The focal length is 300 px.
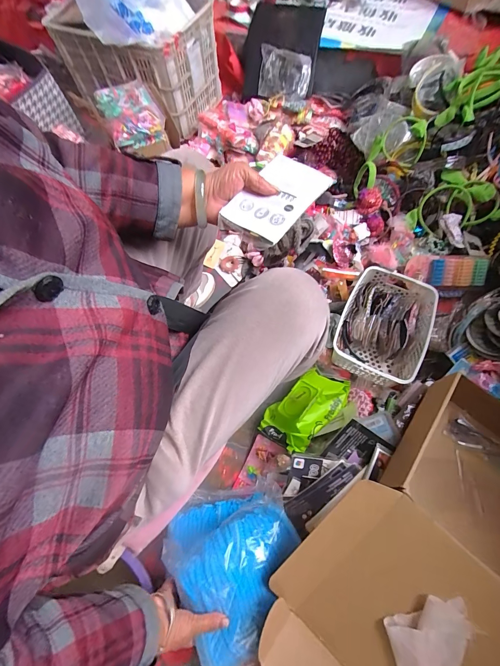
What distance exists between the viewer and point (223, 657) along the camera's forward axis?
17.69 inches

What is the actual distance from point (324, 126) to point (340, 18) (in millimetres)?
415

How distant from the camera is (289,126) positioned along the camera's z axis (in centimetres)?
117.1

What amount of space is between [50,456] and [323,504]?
1.717 ft

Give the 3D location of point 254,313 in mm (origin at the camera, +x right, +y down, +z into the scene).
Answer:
(5, -22, 343)

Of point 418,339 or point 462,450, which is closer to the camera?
point 462,450

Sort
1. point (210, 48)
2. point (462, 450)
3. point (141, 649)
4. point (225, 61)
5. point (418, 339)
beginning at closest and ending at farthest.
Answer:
point (141, 649)
point (462, 450)
point (418, 339)
point (210, 48)
point (225, 61)

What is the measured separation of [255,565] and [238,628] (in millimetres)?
85

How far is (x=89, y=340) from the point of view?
7.53 inches

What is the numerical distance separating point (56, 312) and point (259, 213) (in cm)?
29.1

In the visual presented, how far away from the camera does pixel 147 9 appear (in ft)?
3.46

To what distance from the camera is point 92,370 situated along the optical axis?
199mm

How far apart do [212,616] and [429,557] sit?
33.7cm

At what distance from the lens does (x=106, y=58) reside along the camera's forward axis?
1105mm

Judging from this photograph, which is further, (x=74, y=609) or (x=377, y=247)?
(x=377, y=247)

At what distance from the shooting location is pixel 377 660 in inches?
17.55

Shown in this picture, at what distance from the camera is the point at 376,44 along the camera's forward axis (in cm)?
112.1

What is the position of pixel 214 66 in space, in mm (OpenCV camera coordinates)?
(-152, -1138, 1280)

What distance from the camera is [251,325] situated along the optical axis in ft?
1.11

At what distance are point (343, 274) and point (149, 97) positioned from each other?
756 mm

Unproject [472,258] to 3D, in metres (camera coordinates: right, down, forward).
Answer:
(0.600, -0.202, 0.811)

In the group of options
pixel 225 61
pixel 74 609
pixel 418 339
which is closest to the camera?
pixel 74 609

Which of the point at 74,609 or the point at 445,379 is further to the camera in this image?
the point at 445,379
